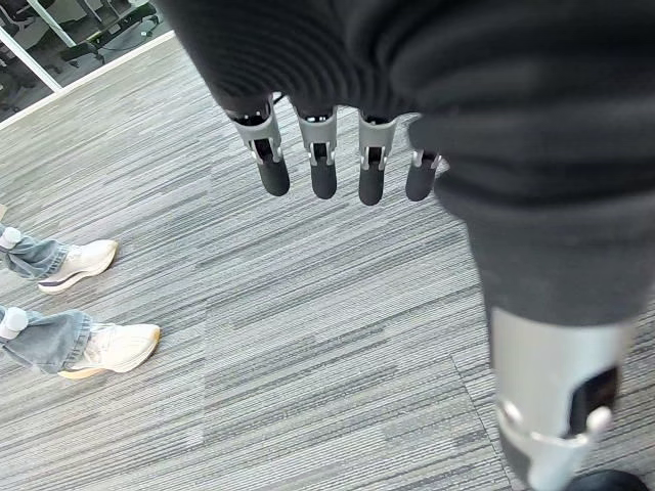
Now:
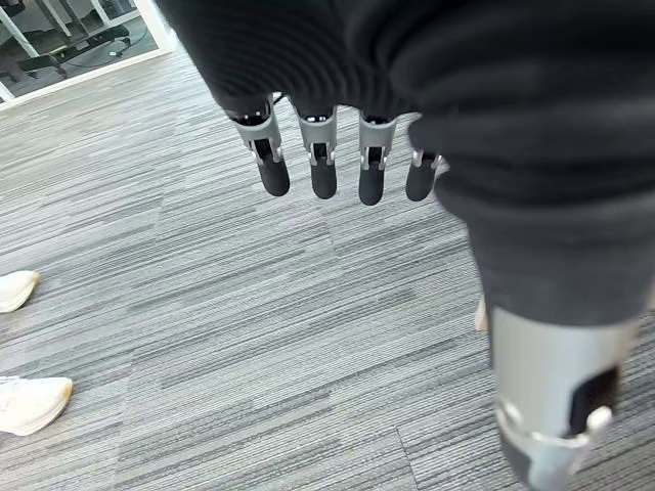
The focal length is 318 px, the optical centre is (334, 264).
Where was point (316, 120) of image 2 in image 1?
on the gripper
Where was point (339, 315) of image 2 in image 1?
[387, 260]
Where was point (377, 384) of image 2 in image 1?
[428, 318]
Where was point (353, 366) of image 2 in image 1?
[404, 304]
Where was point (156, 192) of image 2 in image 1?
[204, 162]
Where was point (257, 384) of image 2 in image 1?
[317, 322]
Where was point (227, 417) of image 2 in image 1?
[294, 350]
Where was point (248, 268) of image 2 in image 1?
[297, 224]
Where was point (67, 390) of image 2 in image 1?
[155, 333]
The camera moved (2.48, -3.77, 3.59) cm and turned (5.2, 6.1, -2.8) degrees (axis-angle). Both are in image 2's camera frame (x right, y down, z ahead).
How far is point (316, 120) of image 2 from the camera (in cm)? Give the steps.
In image 1: it moves with the camera, so can't triangulate
Depth by eye ≈ 14.3 cm
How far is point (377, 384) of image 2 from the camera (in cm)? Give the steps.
In image 1: (428, 318)
Lens distortion: small
With the camera's turn undone = (428, 318) rotated by (-5.2, -6.1, 2.8) degrees = (390, 350)
Shift in y = 350 − 384 = -34 px
Pixels from centre = 350 − 264 = 86 px
Depth = (focal length × move down − pixels from centre × move ahead) / shift = (318 × (-3.77) − 86 × 3.59) / (-34) = (-1198.86 − 308.74) / (-34) = -1507.6 / (-34) = 44.3 cm
